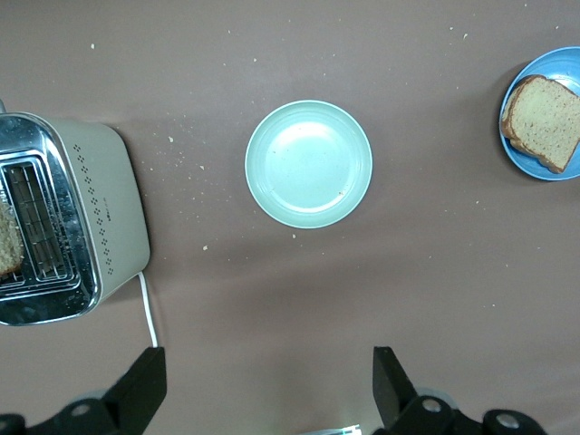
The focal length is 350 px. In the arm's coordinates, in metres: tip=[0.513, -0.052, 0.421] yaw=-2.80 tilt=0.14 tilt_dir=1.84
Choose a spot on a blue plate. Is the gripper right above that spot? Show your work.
Blue plate: at (309, 158)
Where the gripper would land: (288, 202)
Error right in the image ≈ 0.035 m
Error up in the image ≈ 0.070 m
Image right, in the arm's axes = (cos(yaw), sin(yaw)) = (cos(-2.80), sin(-2.80)) = (-0.942, -0.335)
Image up, in the arm's axes = (-sin(yaw), cos(yaw)) = (0.335, -0.942)
Move = error right × image right + error up × image up = 0.035 × (-0.942, -0.335) + 0.070 × (0.335, -0.942) = (-0.010, -0.078) m
Goal = tip + move = (0.513, -0.052) + (-0.010, -0.078) = (0.503, -0.130) m
Length of the move = √((-0.010)² + (-0.078)²) = 0.079 m
Lined up (within 0.02 m)? 0.079 ≥ 0.02, so no
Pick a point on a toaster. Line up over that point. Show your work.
Toaster: at (69, 190)
Where the gripper would land: (288, 202)
Error right in the image ≈ -0.244 m
Error up in the image ≈ 0.048 m
Image right, in the arm's axes = (cos(yaw), sin(yaw)) = (cos(-2.80), sin(-2.80)) = (-0.942, -0.335)
Image up, in the arm's axes = (-sin(yaw), cos(yaw)) = (0.335, -0.942)
Move = error right × image right + error up × image up = -0.244 × (-0.942, -0.335) + 0.048 × (0.335, -0.942) = (0.246, 0.037) m
Goal = tip + move = (0.513, -0.052) + (0.246, 0.037) = (0.759, -0.015) m
Length of the move = √(0.246² + 0.037²) = 0.249 m
Already lined up (within 0.02 m)? 0.249 ≥ 0.02, so no
